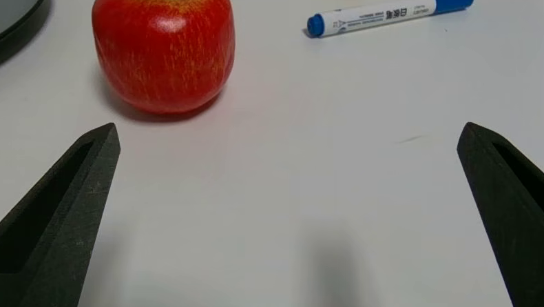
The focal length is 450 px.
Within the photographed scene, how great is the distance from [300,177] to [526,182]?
0.455ft

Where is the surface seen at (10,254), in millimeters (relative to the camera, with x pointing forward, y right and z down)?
(82, -50, 19)

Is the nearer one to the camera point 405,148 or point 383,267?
point 383,267

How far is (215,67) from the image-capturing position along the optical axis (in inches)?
9.44

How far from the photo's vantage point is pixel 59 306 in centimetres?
8.5

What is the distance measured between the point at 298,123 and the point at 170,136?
75 millimetres

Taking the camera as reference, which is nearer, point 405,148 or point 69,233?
point 69,233

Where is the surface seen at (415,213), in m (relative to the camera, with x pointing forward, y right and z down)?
(0.227, 0.071, 0.030)

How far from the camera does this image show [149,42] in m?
0.214

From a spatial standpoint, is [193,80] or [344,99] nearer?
[193,80]

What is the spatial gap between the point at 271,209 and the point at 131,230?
6.7 cm

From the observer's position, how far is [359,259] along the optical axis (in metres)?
0.205

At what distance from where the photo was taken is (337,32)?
1.090 feet

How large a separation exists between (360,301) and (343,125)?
0.364 ft

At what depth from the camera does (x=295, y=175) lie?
0.237 m

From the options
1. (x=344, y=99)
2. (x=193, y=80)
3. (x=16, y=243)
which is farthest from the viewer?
(x=344, y=99)

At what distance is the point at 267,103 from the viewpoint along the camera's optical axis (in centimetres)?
27.5

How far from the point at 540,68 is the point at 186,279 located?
292 millimetres

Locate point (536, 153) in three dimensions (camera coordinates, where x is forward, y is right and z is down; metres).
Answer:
(0.265, 0.152, 0.000)

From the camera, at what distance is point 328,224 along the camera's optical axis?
217mm

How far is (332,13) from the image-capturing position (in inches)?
12.83

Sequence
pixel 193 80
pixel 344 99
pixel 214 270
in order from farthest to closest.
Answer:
pixel 344 99 > pixel 193 80 > pixel 214 270

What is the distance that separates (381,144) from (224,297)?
0.420 ft
